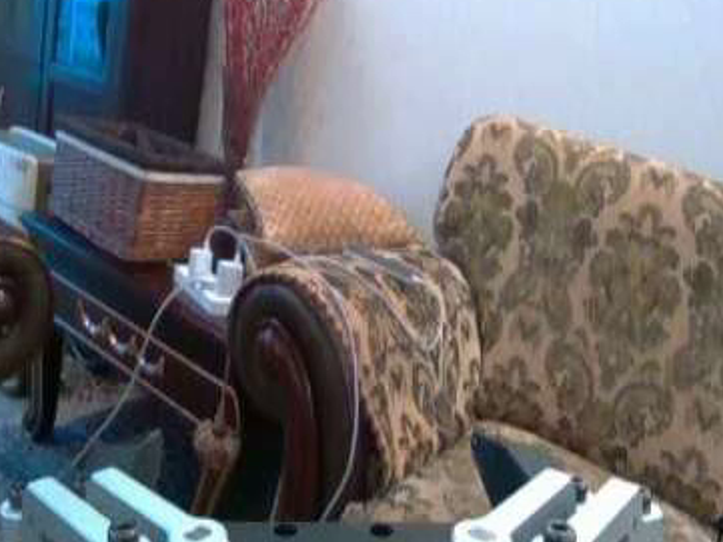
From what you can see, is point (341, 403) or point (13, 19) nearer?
point (341, 403)

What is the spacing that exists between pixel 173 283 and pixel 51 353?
0.509 meters

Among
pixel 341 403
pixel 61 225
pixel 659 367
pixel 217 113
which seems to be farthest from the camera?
pixel 217 113

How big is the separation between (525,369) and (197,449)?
0.758 meters

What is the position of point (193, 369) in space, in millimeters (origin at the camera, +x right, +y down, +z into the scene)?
(-396, 172, 1499)

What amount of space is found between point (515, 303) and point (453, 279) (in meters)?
0.152

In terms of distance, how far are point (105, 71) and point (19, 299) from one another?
136.7 centimetres

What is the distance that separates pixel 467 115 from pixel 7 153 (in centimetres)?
142.7

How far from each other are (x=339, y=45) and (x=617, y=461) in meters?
1.322

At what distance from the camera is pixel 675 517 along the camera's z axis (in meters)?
1.311

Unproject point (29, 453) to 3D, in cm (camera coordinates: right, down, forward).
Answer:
(-97.5, 40.3, 182.0)

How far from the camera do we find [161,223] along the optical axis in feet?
5.430

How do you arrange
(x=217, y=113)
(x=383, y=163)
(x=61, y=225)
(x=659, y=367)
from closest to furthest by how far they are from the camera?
(x=659, y=367)
(x=61, y=225)
(x=383, y=163)
(x=217, y=113)

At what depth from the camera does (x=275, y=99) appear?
2.347 metres

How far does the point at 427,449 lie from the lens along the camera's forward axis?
1328mm

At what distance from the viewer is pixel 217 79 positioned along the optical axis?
250.2cm

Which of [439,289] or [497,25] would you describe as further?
[497,25]

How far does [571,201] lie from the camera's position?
1572mm

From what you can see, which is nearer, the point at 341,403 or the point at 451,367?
the point at 341,403

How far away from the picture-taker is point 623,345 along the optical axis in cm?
149.0

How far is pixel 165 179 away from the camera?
5.297ft

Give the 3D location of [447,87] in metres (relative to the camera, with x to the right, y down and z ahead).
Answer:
(0.257, -0.424, 2.027)

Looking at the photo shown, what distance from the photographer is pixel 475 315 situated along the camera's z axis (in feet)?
5.397
